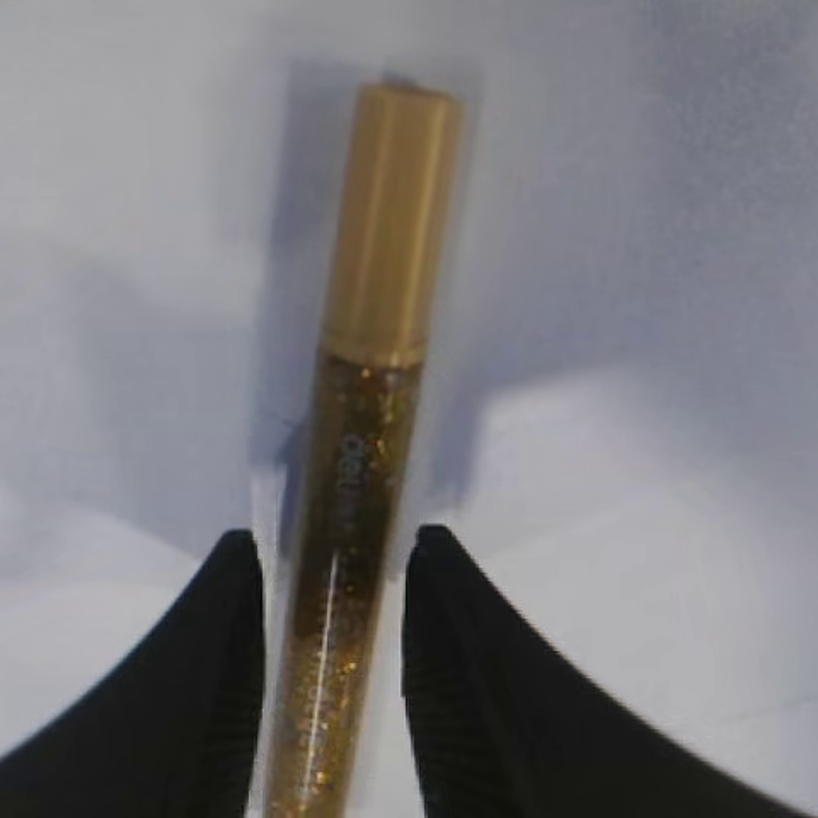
Operator: To point my fingers straight at the gold glitter glue tube at (397,179), up or down in my image?
Robot: up
Operator: teleop check: sideways distance from claw to the gold glitter glue tube at (397,179)? Measure in millimeters. No need to be exact. Positive means right.
Robot: 9
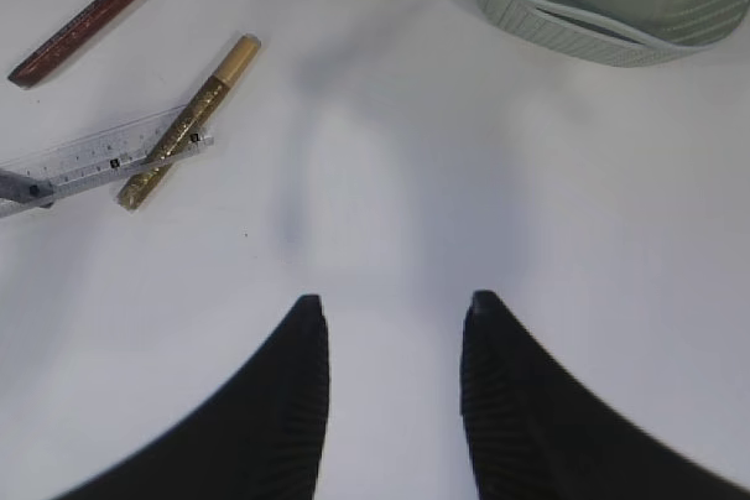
Operator: teleop check: sideways distance from claw to the red pen at (53,52)? Measure in millimeters. No need to be exact. Positive means right.
Robot: -206
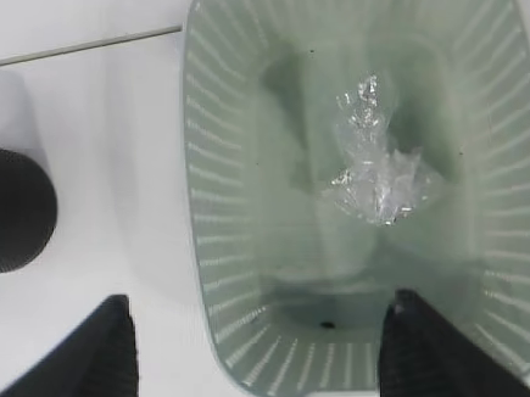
Operator: teleop check: sideways distance from claw to the pale green basket at (338,3)? Measure in millimeters. No need to be exact. Use signs: + is right.
Robot: 50
